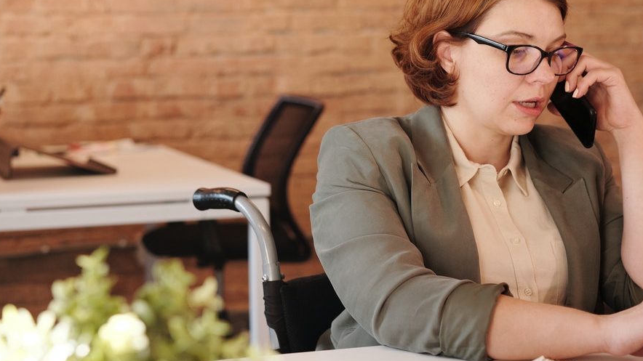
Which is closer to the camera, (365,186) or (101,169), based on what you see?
(365,186)

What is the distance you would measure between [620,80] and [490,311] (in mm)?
613

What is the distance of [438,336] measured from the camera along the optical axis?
1197mm

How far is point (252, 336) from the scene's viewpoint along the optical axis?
110 inches

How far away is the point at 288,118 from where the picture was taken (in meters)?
3.60

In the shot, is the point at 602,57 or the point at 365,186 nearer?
the point at 365,186

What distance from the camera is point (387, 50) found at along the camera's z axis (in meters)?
4.39

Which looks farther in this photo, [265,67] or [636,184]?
[265,67]

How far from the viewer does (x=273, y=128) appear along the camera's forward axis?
361cm

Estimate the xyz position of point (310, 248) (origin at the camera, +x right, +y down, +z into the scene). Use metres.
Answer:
(-0.04, 0.25, 3.49)

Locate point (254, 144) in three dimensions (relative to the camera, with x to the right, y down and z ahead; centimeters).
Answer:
(-25, -13, 362)

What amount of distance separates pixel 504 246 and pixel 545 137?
0.26 metres

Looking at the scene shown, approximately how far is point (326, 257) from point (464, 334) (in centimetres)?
27

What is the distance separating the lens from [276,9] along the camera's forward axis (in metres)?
4.22

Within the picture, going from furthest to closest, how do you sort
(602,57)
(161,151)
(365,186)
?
(602,57) → (161,151) → (365,186)

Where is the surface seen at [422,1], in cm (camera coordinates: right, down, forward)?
(17, -30, 164)

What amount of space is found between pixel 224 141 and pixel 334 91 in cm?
54

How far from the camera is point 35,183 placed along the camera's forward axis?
2.91 metres

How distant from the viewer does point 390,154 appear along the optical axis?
1473mm

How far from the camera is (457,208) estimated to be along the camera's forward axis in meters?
1.48

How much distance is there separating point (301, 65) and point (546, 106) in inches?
106

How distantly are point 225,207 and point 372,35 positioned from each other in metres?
2.84

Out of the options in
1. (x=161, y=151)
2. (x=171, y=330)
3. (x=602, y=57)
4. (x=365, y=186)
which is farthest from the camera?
(x=602, y=57)
